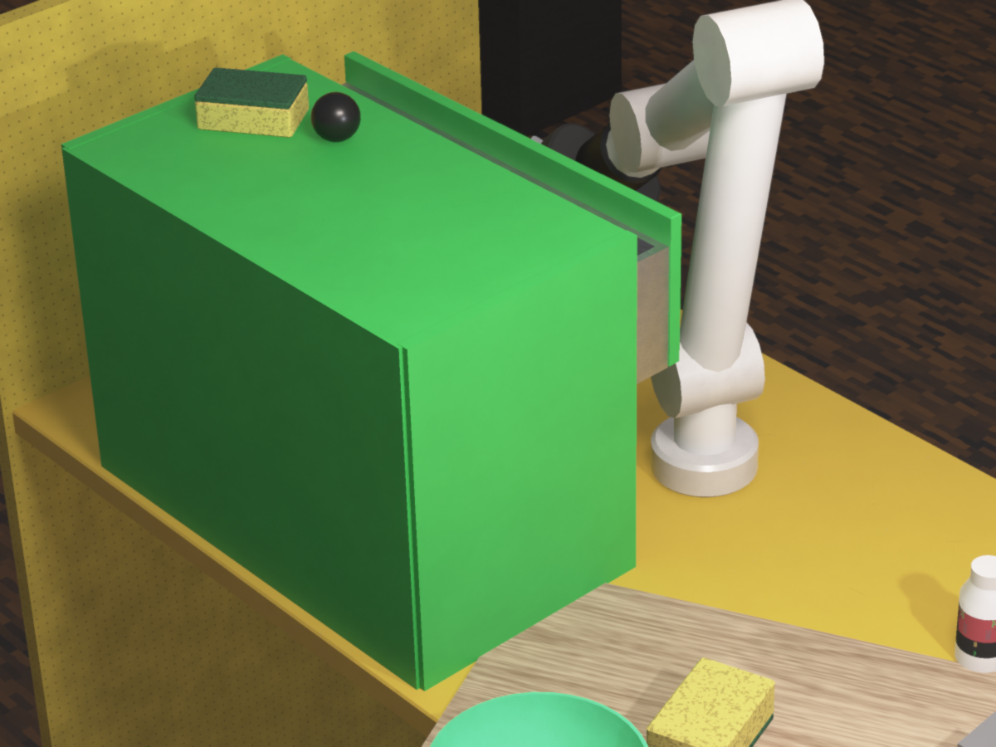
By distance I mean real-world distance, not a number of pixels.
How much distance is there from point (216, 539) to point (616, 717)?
0.456 metres

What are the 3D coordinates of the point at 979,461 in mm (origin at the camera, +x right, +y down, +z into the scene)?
(685, 125, 3944)

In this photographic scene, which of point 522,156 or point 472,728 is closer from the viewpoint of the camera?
point 472,728

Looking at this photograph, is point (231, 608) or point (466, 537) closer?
point (466, 537)

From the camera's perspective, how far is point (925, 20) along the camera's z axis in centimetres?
513.2

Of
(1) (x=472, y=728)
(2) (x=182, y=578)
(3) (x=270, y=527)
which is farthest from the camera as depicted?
(2) (x=182, y=578)

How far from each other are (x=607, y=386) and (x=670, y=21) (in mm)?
2956

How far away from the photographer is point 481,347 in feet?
7.062

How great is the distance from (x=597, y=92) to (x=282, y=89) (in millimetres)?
2515

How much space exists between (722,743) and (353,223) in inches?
20.21

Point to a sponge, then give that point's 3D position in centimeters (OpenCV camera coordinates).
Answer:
(251, 102), at (-21.0, -23.2, 237.0)

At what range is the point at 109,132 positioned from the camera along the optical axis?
94.43 inches

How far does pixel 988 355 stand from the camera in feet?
13.693

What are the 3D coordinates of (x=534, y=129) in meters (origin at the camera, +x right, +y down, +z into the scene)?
(0.062, -0.422, 4.789)

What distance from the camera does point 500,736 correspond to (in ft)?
7.174

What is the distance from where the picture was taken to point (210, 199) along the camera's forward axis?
7.532 ft

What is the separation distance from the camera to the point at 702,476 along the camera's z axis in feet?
8.129

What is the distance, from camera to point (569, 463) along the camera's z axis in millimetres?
2288
